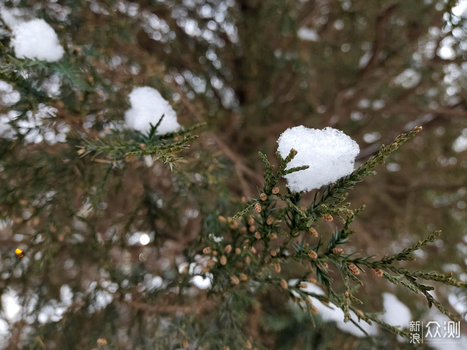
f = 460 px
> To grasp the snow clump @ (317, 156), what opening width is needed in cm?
3.7 cm
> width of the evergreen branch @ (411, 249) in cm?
0.6 cm
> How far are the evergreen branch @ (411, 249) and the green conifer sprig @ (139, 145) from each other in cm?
14.8 cm
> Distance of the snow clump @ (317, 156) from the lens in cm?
22.0 cm
